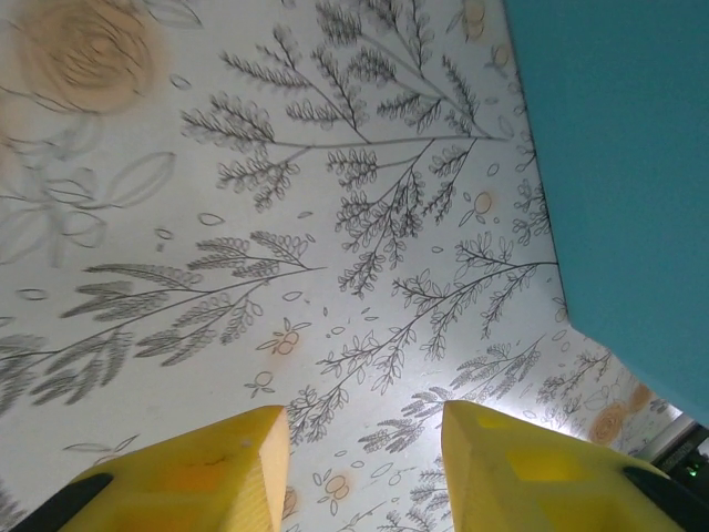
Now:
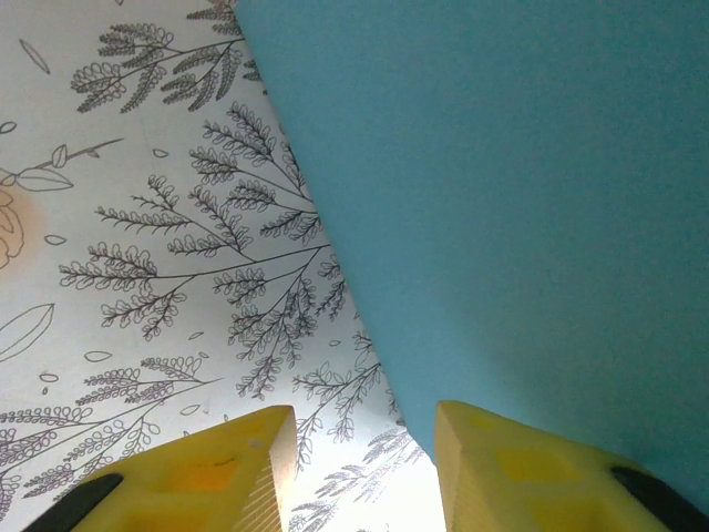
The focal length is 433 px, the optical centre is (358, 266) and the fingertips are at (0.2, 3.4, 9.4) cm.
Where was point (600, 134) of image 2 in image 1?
out of view
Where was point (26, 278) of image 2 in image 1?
[150, 121]
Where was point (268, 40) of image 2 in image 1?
out of view
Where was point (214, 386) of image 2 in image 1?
[317, 274]
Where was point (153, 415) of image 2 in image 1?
[257, 294]
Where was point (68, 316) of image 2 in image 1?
[186, 170]
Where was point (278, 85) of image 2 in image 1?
out of view
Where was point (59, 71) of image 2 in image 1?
out of view
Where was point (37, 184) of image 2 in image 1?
[167, 15]
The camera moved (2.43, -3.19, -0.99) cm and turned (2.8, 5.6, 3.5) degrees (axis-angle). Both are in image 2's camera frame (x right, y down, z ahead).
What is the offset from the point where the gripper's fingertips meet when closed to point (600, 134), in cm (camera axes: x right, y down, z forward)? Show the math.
Match in image 1: out of view, so can't triangulate
Estimated depth ≈ 5.9 cm
Right of the camera = (x - centre x) · depth / focal length = (600 - 358) · 5.9 / 433 = 3.3 cm
Down from the camera = (y - centre y) · depth / focal length = (134 - 266) · 5.9 / 433 = -1.8 cm
From the fingertips = (right, down, depth) - fingertips = (3.3, -1.8, 5.9) - (0.2, 3.4, 9.4) = (3.1, -5.2, -3.5) cm
Would closing now pinch that exact spot? no
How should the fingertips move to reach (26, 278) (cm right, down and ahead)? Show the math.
Match in image 1: (150, 121)
Lens distortion: small
With the camera's turn undone = (150, 121) rotated by (-2.8, -5.6, -3.5) degrees = (90, 152)
Shift in y = 152 - 278 = -126 px
Pixels from centre = 152 - 266 = -114 px
Depth = (focal length · move down - pixels from centre · move ahead) / shift = (433 · (-3.19) - (-114) · (-0.99)) / (-126) = (-1381.27 - 112.86) / (-126) = -1494.13 / (-126) = 11.9 cm
Right of the camera ≈ -9.3 cm
Down from the camera ≈ 0.3 cm
From the fingertips = (right, down, depth) - fingertips = (-9.3, 0.3, 11.9) - (0.2, 3.4, 9.4) = (-9.5, -3.1, 2.5) cm
Would closing now pinch that exact spot? no
